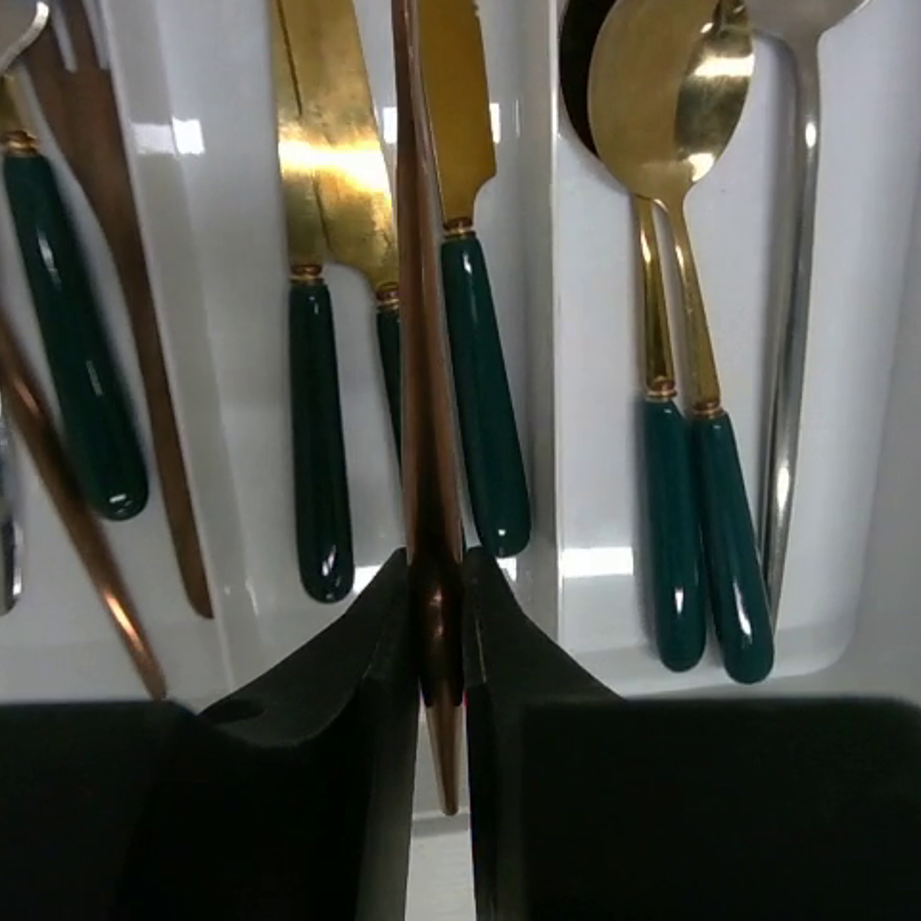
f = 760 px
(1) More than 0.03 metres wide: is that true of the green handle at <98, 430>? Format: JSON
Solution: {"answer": false}
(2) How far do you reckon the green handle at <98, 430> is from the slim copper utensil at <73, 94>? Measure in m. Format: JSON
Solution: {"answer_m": 0.071}
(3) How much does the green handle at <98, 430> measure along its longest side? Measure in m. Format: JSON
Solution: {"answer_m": 0.082}
